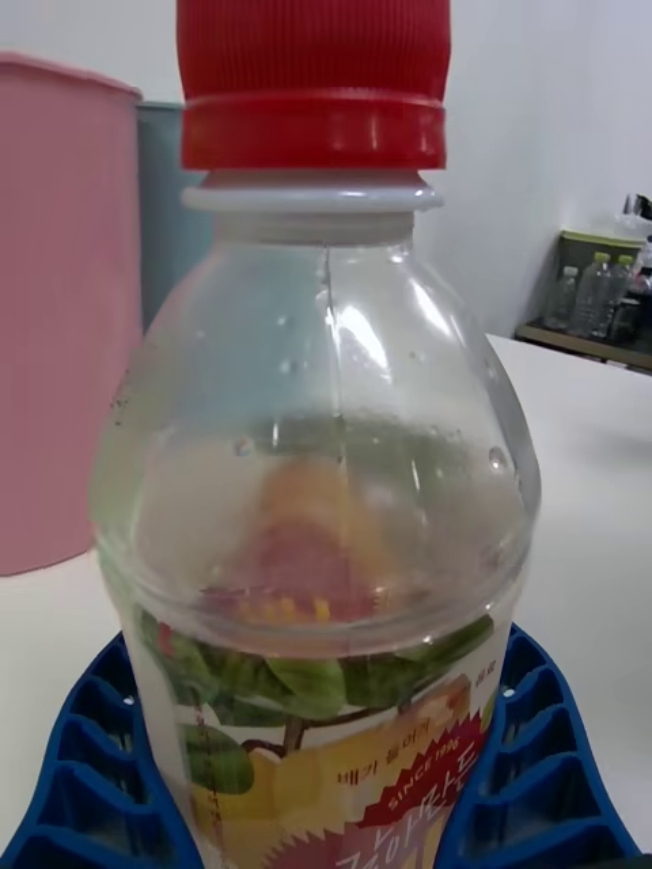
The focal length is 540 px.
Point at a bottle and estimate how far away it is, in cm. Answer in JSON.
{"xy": [560, 306], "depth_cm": 141.3}
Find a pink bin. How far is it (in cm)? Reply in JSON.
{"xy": [68, 160], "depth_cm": 21.1}
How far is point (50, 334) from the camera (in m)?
0.232
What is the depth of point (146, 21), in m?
0.421
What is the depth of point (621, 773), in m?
0.199
